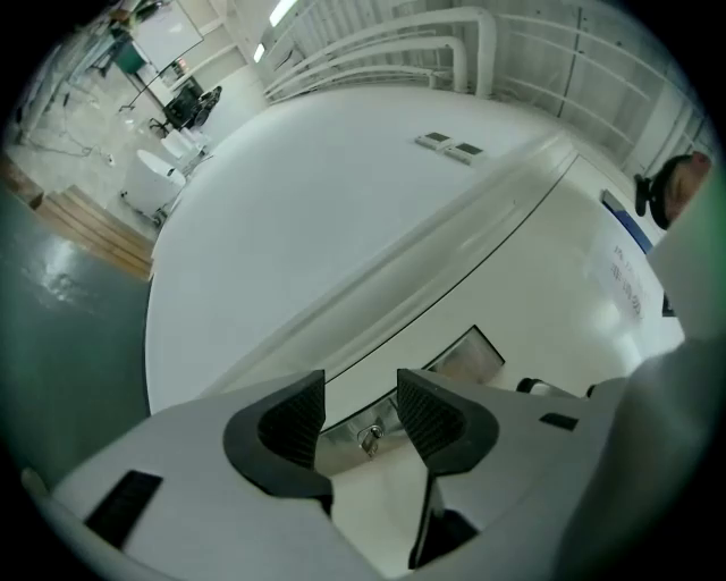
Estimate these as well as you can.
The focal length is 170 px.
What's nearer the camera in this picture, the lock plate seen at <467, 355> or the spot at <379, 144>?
lock plate seen at <467, 355>
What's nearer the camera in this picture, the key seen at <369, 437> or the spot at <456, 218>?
key seen at <369, 437>
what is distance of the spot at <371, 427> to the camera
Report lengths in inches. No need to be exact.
8
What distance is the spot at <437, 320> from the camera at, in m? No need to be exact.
0.23
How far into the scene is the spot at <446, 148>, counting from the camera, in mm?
360
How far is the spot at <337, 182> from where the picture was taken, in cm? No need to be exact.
41
